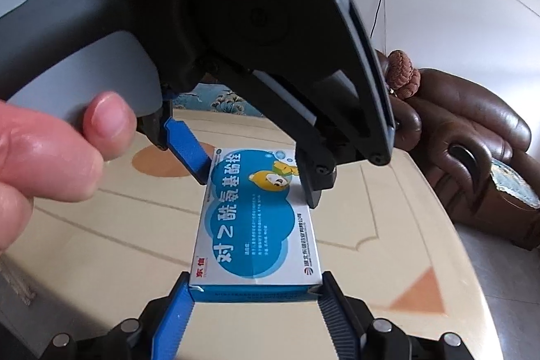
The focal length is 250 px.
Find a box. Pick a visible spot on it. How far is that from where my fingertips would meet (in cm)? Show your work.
Where the fingertips would meet: pixel (260, 284), depth ~ 12.9 cm
Box: pixel (254, 230), depth ~ 12.8 cm
Forward = object depth - fingertip depth = 12.8 - 12.9 = -0.1 cm
Right of the fingertips ~ -0.3 cm
Down from the fingertips ~ -2.9 cm
Total distance = sqrt(forward**2 + right**2 + down**2) = sqrt((-0.1)**2 + (-0.3)**2 + (-2.9)**2) = 2.9 cm
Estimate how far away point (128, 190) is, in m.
0.413
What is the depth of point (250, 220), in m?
0.133
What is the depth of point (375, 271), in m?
0.317
